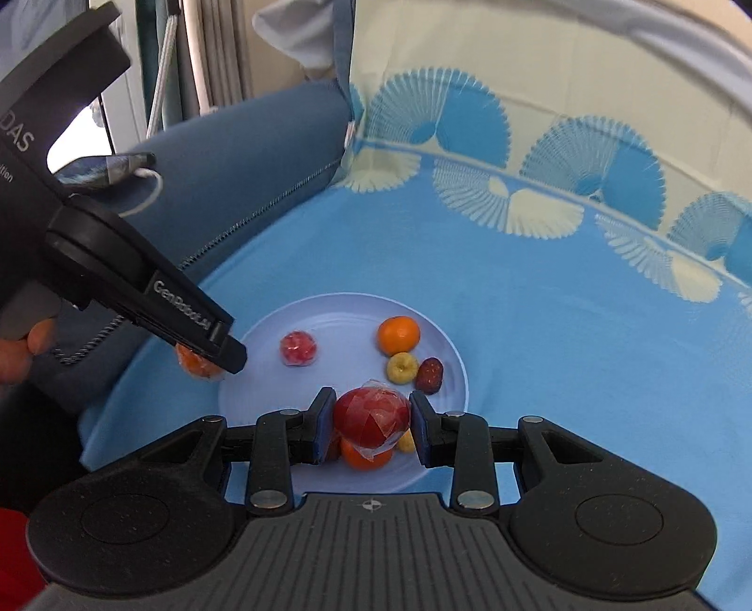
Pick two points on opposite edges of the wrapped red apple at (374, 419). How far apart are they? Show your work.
True span: about 2.6 cm
Edges: (342, 395), (399, 438)
Apparent span = sqrt((399 - 342)^2 + (438 - 395)^2) = 71 px
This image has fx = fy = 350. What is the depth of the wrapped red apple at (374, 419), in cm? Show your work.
Depth = focal length * true span / apparent span = 350 * 2.6 / 71 = 12.8 cm
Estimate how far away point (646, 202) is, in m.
0.444
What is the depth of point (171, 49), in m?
0.489
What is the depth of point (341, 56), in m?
0.538
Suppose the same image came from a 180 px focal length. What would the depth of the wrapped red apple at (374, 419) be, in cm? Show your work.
Depth = focal length * true span / apparent span = 180 * 2.6 / 71 = 6.6 cm
